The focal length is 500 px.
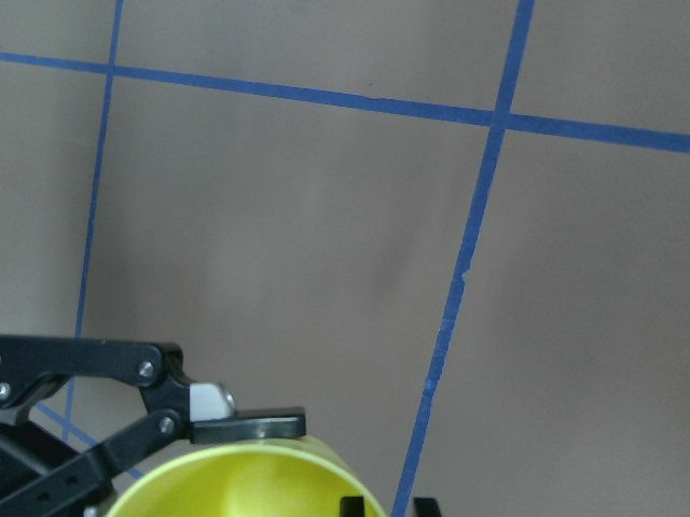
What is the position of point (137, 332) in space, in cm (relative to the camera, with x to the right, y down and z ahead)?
(-21.2, 7.7, 50.7)

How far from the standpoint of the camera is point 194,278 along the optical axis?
0.46 meters

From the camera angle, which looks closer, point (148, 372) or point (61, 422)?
point (148, 372)

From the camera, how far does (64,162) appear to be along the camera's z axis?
21.76 inches

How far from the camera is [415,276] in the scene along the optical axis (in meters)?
0.35

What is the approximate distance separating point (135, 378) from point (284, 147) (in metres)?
0.26

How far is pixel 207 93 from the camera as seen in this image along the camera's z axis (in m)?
0.44

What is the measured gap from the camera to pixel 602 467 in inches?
11.89

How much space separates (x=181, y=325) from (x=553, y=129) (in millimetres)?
361

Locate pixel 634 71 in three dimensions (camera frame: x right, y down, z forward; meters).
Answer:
(0.165, -0.106, 0.283)

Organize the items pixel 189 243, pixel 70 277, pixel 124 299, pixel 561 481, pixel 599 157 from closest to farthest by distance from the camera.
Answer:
pixel 599 157, pixel 561 481, pixel 189 243, pixel 124 299, pixel 70 277

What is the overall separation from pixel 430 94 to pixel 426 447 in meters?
0.25

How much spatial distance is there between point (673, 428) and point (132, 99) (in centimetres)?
51.7

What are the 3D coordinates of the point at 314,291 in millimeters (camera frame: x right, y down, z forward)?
(-25, 28, 398)

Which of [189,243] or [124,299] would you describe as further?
[124,299]

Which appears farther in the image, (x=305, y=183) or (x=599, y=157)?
(x=305, y=183)

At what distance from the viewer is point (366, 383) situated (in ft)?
1.25

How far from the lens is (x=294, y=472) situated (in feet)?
0.68

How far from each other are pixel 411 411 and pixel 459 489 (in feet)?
0.20

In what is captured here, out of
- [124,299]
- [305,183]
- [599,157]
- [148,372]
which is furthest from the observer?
[124,299]

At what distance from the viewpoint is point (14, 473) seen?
0.560 ft

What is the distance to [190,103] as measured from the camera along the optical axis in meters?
0.45

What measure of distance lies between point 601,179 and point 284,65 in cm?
25.2
